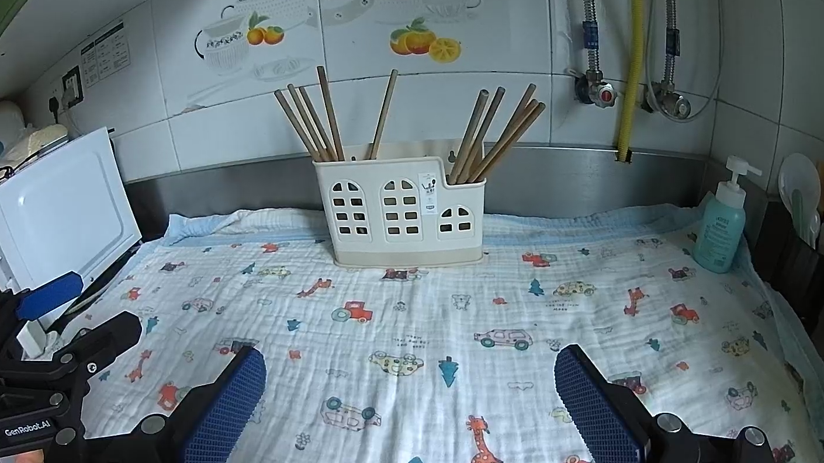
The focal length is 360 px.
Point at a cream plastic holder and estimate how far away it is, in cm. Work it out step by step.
Pixel: (394, 211)
Opposite edges: (324, 210), (482, 200)
Size in pixels = sqrt((482 - 324)^2 + (210 - 200)^2) = 158 px
Real size: about 18.9 cm
Distance = focal length * real size / size in pixels = 360 * 18.9 / 158 = 43.1 cm
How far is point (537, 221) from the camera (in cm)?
52.5
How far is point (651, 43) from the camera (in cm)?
37.8
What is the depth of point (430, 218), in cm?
41.7
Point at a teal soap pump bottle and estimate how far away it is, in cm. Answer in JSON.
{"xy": [712, 258], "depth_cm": 37.0}
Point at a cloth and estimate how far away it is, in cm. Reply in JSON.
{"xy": [409, 460], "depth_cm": 23.3}
